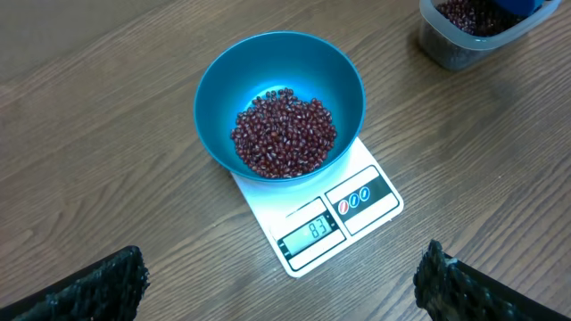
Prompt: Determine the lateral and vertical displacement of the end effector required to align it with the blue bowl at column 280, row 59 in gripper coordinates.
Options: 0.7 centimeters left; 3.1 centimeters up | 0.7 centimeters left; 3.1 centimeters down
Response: 0.7 centimeters left; 3.1 centimeters up

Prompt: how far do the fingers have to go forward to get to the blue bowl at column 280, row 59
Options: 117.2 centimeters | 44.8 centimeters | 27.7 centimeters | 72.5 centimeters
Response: 27.7 centimeters

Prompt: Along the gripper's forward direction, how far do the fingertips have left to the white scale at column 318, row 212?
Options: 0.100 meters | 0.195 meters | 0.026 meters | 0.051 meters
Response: 0.195 meters

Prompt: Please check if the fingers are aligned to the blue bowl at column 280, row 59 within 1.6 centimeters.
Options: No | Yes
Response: No

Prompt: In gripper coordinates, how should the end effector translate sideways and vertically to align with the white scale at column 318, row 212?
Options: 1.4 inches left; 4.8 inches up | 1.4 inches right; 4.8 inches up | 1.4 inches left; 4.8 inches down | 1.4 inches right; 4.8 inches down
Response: 1.4 inches right; 4.8 inches down

